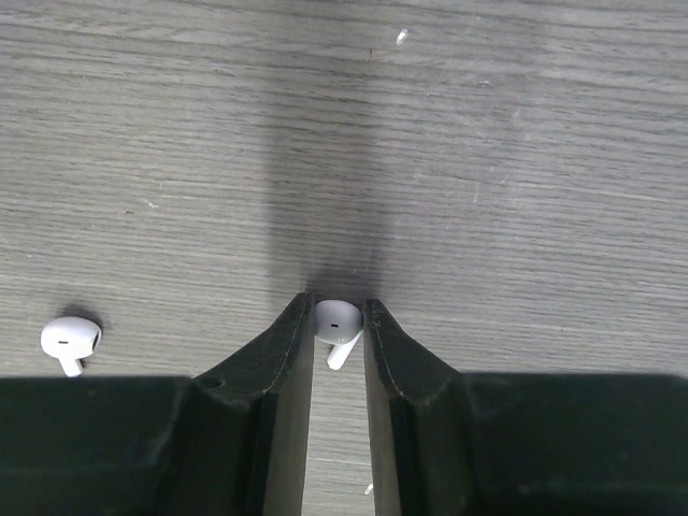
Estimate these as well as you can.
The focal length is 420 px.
The true width of the white earbud at 70,339 is two centimetres.
The distance between the camera and the white earbud at 70,339 comes out to fifteen centimetres.
